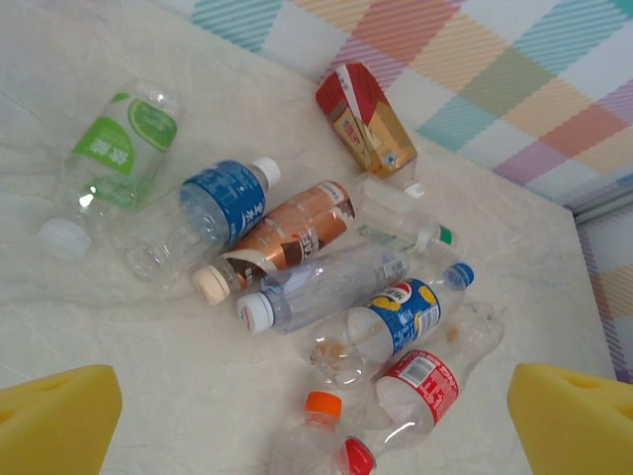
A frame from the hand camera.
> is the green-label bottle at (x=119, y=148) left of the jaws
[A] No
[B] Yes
B
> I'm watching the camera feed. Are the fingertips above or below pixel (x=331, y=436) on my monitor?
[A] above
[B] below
A
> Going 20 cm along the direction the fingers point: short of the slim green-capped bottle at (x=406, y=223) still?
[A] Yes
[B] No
A
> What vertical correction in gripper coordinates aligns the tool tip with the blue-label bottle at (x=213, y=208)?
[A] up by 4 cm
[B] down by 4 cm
B
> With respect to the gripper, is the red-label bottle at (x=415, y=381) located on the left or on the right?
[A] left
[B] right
B
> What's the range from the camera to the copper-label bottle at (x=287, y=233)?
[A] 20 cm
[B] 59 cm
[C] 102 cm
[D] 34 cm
D
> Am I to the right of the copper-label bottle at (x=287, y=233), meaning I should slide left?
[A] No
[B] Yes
B
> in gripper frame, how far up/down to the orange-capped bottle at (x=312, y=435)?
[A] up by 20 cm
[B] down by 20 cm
B
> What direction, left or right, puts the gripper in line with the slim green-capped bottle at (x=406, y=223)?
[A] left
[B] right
B
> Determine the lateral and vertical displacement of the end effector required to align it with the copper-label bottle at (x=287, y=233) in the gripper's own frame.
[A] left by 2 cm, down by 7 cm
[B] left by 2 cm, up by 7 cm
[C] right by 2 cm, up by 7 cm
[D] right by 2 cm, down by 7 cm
A
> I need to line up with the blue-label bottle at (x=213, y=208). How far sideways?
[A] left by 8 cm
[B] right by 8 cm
A
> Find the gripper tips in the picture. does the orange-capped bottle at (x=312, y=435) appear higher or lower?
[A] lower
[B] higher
A
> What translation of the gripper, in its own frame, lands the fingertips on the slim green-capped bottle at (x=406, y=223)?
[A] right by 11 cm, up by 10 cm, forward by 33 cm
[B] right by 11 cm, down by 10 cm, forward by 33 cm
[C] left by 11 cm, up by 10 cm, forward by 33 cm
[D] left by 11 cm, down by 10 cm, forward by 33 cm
B
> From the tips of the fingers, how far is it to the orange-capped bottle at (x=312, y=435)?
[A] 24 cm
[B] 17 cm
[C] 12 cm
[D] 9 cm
A
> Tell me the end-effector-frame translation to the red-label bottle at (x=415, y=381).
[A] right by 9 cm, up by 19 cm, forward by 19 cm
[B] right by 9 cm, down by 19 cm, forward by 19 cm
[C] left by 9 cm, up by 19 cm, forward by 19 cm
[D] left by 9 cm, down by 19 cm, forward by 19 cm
B
